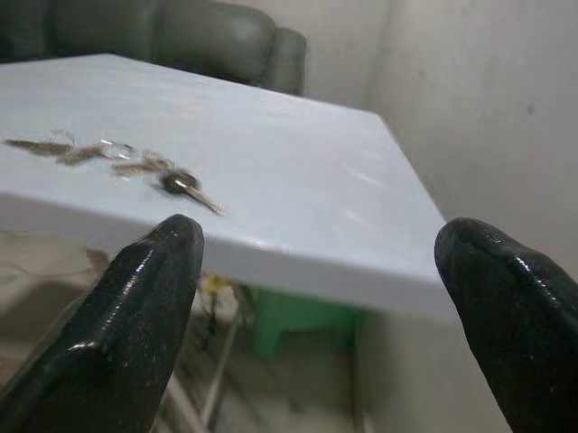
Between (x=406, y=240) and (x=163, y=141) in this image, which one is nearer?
(x=406, y=240)

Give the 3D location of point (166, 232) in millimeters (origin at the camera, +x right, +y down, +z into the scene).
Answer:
(-28, 5, 85)

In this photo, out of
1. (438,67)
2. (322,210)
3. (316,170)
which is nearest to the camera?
(322,210)

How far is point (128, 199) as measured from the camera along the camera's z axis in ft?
1.085

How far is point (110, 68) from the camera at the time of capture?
2.729ft

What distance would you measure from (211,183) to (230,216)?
6.9 cm

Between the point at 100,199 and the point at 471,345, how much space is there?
1.041 ft

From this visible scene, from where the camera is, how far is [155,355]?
0.232 feet

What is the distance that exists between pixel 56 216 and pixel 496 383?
333mm

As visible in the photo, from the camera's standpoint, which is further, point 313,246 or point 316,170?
point 316,170

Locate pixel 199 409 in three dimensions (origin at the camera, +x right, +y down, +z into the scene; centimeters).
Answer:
(-21.4, 48.0, 88.1)

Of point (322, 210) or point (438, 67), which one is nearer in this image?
point (322, 210)

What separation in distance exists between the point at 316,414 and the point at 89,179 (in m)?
0.834

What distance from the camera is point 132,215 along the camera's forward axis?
1.016 feet

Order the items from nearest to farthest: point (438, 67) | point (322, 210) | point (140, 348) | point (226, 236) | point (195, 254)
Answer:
point (140, 348)
point (195, 254)
point (226, 236)
point (322, 210)
point (438, 67)

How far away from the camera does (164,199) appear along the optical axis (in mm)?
342

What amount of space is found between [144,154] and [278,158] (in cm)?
17.4

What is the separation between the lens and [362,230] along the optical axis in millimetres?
366

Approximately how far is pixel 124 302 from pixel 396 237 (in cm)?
33.2

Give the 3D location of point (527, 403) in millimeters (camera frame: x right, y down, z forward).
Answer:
(44, 35, 67)

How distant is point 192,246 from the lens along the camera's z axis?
0.092 m

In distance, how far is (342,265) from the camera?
0.995 feet

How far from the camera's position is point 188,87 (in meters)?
0.808
